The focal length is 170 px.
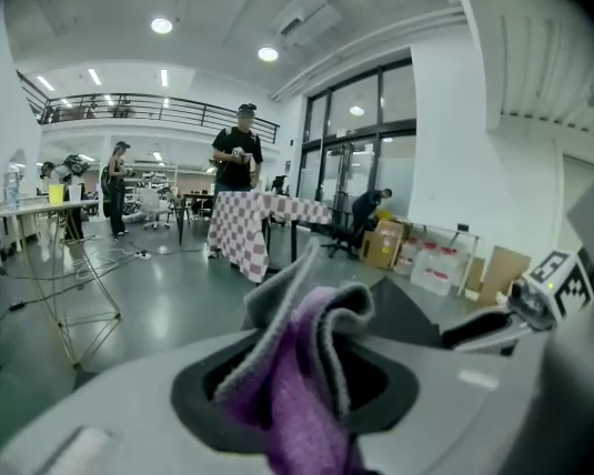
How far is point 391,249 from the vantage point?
2367mm

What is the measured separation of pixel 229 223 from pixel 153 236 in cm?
196.2

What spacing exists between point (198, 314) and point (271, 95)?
7.01 metres

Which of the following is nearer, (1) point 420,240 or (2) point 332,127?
(1) point 420,240

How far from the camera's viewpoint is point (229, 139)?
1.67 m

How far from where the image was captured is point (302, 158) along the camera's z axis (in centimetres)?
514.3

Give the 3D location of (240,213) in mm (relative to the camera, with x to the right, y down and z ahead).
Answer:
(-411, -178, 1179)

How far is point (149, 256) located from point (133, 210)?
10.120ft

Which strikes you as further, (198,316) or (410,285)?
(410,285)

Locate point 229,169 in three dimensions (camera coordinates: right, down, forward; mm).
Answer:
(-756, -784, 1750)

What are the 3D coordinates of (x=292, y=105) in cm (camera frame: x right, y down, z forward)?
(-9.4, -446.4, 491.6)

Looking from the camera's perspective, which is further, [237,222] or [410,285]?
[410,285]

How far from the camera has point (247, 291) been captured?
4.063ft

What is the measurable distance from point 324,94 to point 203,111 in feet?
12.19

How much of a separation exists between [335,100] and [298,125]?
1.37 meters

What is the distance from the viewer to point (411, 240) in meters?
2.31

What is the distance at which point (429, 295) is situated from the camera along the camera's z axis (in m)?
1.59

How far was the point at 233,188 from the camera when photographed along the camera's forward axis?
1852 mm

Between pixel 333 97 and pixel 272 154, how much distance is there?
2.69 m

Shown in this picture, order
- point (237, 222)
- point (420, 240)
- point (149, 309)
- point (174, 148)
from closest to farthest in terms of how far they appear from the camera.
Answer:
point (149, 309) < point (237, 222) < point (420, 240) < point (174, 148)

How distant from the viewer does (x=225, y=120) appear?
14.835 feet

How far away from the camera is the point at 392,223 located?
247.2cm

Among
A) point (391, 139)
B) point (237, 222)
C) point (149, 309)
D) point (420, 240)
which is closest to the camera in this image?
point (149, 309)
